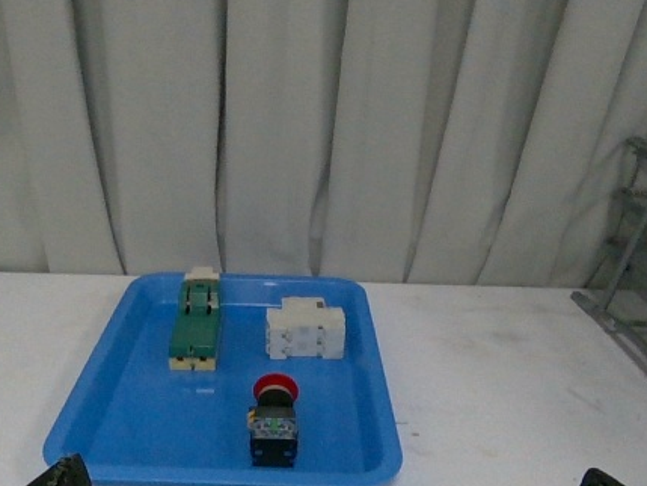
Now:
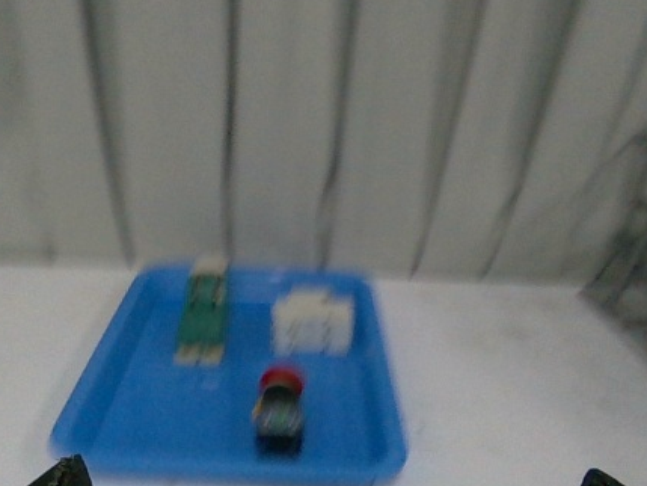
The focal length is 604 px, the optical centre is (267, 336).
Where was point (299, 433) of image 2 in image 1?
[294, 438]
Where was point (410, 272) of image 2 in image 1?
[403, 277]
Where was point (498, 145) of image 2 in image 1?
[488, 150]
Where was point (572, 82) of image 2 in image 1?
[560, 87]
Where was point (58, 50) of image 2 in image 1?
[49, 60]
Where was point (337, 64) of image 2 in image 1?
[327, 71]
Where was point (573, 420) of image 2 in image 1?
[568, 422]
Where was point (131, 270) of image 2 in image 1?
[125, 279]
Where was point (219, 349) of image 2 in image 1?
[213, 355]
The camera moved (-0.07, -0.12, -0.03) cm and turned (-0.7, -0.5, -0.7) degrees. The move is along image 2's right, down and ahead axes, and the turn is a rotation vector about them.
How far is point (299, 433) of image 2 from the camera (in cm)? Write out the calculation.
Same point in image 1: (294, 438)
Lens distortion: small
Corrected for the turn = (294, 438) rotated by (0.7, 0.5, 0.7) degrees = (298, 431)
Disparity in y = 431 − 433 = -2 px, too small to triangulate
Depth ≈ 45.6 cm
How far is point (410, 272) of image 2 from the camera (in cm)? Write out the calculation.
Same point in image 1: (403, 277)
Lens distortion: small
Corrected for the turn = (403, 277) rotated by (0.7, 0.5, 0.7) degrees = (409, 271)
Disparity in x = 409 − 410 = -1 px, too small to triangulate
Depth ≈ 73.7 cm
